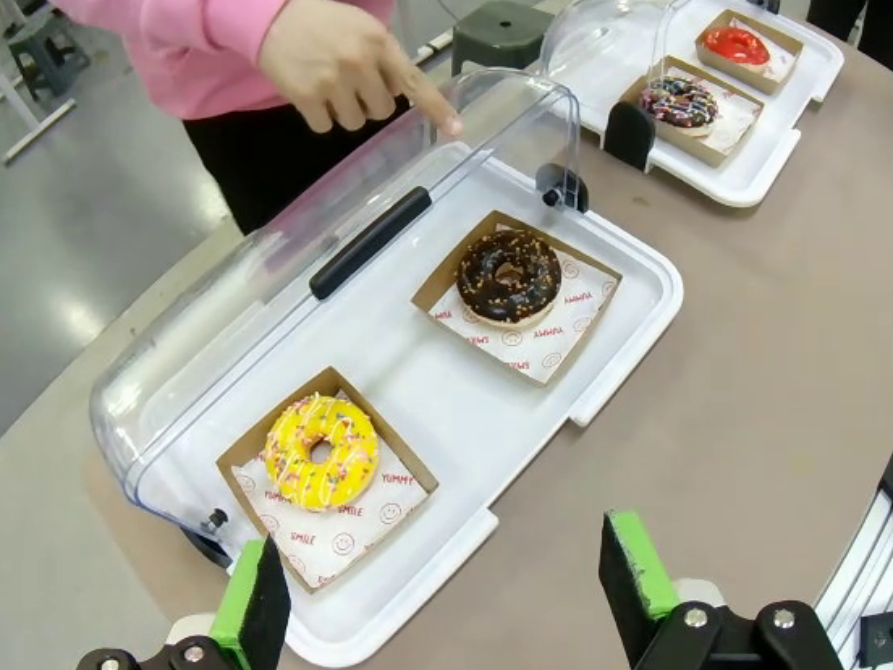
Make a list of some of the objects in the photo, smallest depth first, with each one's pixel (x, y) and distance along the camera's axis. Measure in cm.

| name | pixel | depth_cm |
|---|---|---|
| clear plastic cover | [148, 402] | 32.5 |
| yellow donut | [353, 462] | 44.6 |
| white display tray | [476, 424] | 48.3 |
| chocolate donut | [505, 277] | 52.2 |
| cardboard tray | [694, 146] | 56.0 |
| sprinkled donut | [685, 104] | 57.4 |
| red donut | [735, 44] | 61.8 |
| cardboard tray | [791, 44] | 63.9 |
| dark green stool | [503, 33] | 151.3 |
| dark green stool | [44, 50] | 245.9 |

